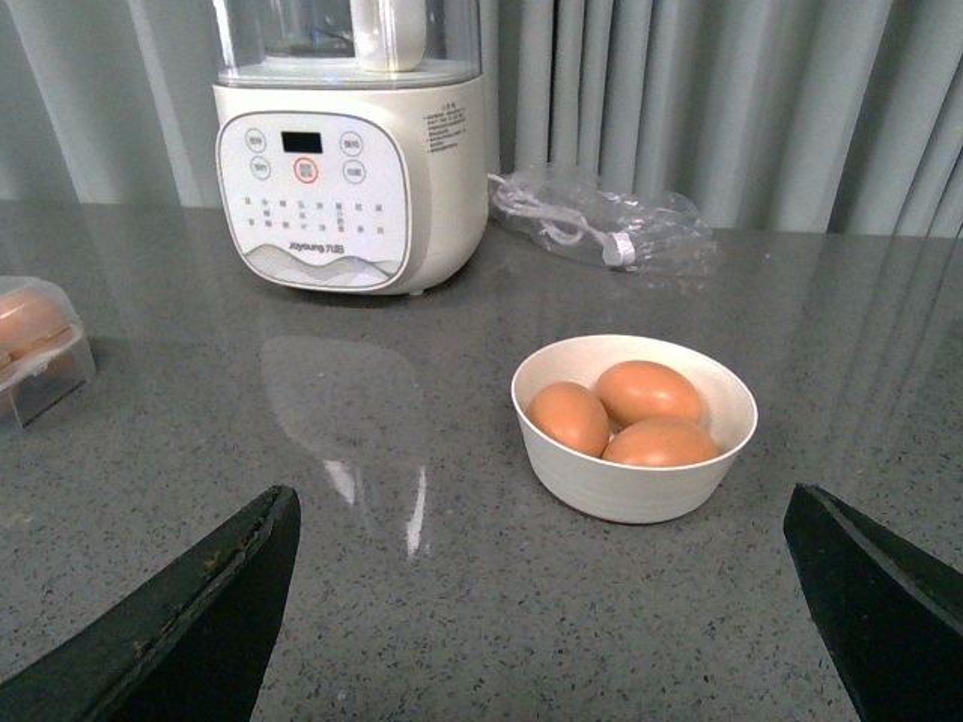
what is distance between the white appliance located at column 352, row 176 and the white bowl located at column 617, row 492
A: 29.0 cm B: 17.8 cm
A
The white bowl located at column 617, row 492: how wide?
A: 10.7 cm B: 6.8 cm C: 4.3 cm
A
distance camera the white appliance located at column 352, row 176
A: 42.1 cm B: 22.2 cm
A
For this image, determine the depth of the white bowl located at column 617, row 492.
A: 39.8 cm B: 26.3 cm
B
